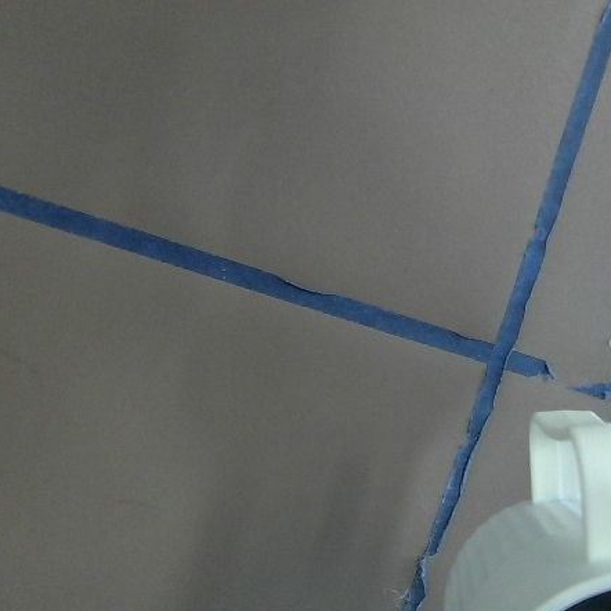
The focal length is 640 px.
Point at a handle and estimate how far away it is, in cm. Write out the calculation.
Pixel: (604, 466)
Edges: (602, 420), (602, 560)
Size in pixels = 560 - 420 = 140 px
Actual size ≈ 4.2 cm
Depth = focal length × actual size / size in pixels = 640 × 4.2 / 140 = 19.2 cm
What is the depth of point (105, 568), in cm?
29.3
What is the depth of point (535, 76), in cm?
29.4
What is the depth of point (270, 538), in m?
0.302
